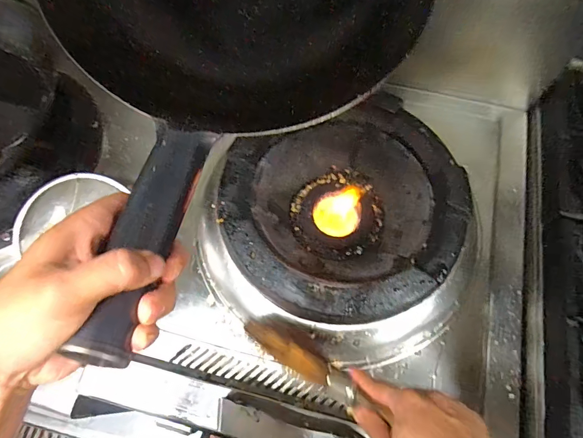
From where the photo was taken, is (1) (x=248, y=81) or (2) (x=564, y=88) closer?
(1) (x=248, y=81)

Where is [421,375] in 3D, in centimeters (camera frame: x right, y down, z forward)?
(19.6, 23.5, 58.0)

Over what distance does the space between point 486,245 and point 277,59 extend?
466mm

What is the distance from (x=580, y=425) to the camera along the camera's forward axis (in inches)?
17.88

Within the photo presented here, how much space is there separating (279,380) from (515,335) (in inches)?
14.06

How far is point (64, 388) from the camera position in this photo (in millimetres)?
546

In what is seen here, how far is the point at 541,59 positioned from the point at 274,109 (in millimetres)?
574

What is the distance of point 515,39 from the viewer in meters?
0.76

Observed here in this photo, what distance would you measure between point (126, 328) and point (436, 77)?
2.693 ft

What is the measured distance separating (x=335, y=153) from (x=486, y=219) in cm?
29.1

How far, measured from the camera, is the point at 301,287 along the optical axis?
531 mm

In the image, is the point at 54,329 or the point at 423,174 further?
the point at 423,174

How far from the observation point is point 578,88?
0.68 meters

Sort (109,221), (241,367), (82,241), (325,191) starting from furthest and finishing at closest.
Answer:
(325,191) > (241,367) > (109,221) > (82,241)

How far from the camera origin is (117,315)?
8.18 inches

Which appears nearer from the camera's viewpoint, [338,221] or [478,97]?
[338,221]

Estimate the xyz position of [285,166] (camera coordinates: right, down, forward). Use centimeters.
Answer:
(-1.0, -9.4, 69.3)

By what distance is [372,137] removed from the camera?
69.9cm

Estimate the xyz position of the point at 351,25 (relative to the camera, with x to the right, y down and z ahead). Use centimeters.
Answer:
(7.2, -23.3, 46.7)

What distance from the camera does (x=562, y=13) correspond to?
2.306 feet

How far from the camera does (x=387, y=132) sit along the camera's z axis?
0.69m

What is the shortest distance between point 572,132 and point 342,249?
18.06 inches

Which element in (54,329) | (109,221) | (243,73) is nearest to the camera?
(54,329)
